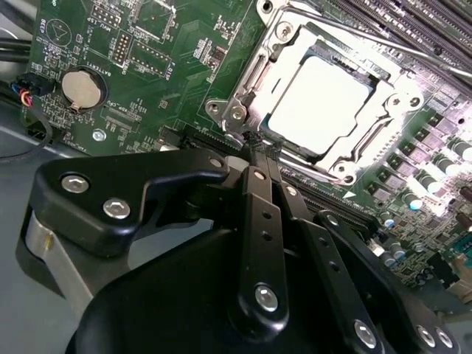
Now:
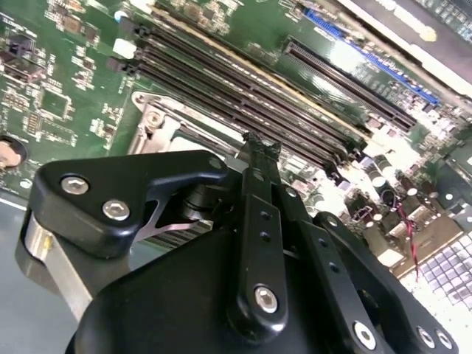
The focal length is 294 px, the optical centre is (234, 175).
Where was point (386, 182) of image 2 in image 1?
out of view
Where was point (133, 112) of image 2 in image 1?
[254, 27]
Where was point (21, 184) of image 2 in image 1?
[94, 135]
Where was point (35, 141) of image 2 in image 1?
[119, 74]
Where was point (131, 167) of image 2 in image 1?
on the gripper
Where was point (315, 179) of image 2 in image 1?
[463, 121]
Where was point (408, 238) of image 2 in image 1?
out of view
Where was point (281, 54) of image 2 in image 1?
out of view
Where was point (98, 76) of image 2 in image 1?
out of view
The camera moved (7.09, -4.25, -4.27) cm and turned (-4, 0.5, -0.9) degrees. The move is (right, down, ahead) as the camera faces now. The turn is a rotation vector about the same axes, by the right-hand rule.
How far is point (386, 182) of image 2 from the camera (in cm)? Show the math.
In image 1: out of view, so can't triangulate
Estimated depth ~ 20.3 cm
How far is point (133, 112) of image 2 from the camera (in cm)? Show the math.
In image 1: (254, 27)
Lens distortion: small
With the camera's turn undone = (254, 27) rotated by (4, -0.5, 0.9) degrees = (255, 1)
Disparity in x = 255 - 133 = 122 px
Pixels from centre = 255 - 234 = 21 px
Depth = (focal length * move right - pixels from centre * move ahead) / disparity = (294 * 7.09 - 21 * (-4.27)) / 122 = (2084.46 - (-89.67)) / 122 = 2174.13 / 122 = 17.8 cm
